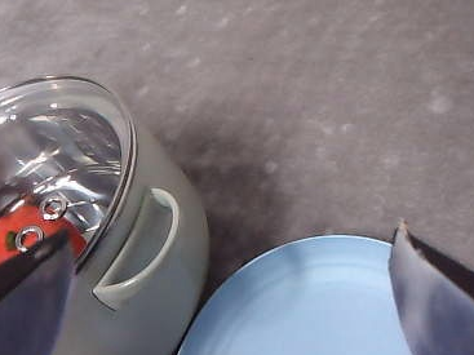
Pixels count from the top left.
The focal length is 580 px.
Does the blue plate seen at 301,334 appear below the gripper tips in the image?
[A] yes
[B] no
[A] yes
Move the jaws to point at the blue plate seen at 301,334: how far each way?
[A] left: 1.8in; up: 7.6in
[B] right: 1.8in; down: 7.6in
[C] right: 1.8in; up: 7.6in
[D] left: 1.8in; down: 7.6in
[B] right: 1.8in; down: 7.6in
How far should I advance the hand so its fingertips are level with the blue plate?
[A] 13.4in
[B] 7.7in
[B] 7.7in
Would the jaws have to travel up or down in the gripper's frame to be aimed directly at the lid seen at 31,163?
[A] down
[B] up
[A] down
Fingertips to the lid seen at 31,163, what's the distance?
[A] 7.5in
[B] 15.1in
[B] 15.1in
